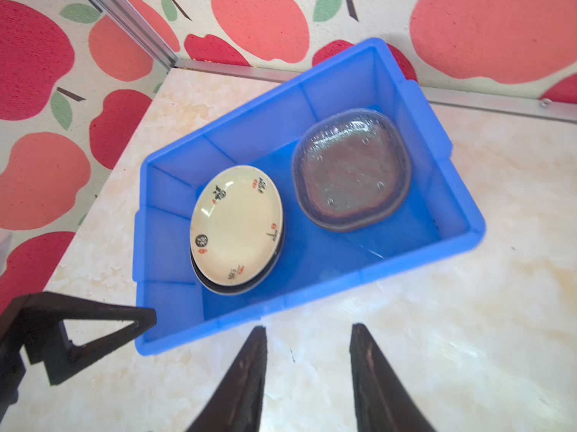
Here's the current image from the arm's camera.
The sideways direction that takes the gripper away from the cream plate at <236, 228> is right.
the depth move for the cream plate at <236, 228> to reach the blue plastic bin at <306, 297>, relative to the camera, is closer
